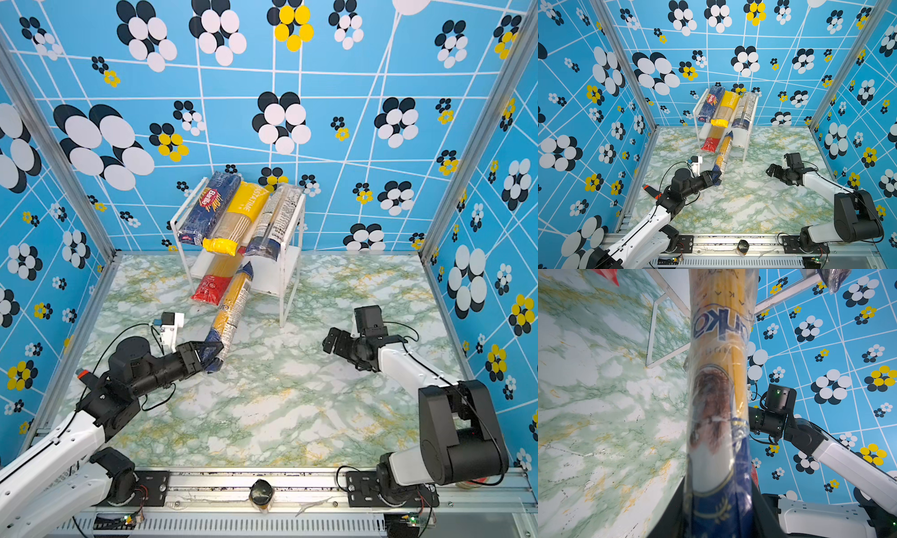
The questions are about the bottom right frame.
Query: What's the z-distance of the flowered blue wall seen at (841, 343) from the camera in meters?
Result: 0.625 m.
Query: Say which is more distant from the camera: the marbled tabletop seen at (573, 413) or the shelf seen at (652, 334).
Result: The shelf.
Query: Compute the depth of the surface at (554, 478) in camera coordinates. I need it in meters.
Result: 0.180 m.
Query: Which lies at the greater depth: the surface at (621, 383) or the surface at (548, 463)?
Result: The surface at (621, 383).
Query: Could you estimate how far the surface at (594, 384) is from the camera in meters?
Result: 0.233 m.
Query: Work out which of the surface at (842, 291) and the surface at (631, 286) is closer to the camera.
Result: The surface at (631, 286).
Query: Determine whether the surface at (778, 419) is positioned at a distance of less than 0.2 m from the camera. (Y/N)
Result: N.
